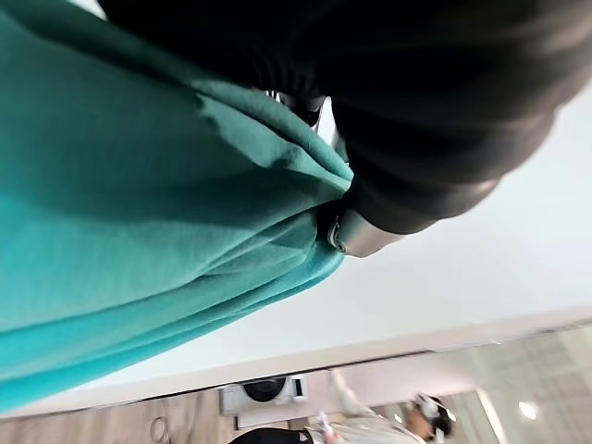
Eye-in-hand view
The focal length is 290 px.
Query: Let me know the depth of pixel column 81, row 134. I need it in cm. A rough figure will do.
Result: 7 cm.
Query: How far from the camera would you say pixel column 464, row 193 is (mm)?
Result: 65 mm.
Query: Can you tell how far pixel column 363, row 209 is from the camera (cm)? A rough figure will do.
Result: 8 cm.
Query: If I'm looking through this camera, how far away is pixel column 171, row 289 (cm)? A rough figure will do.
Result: 9 cm.
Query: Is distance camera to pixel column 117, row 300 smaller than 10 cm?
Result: Yes.
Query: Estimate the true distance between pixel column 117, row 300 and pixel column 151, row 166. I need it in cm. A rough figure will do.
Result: 4 cm.
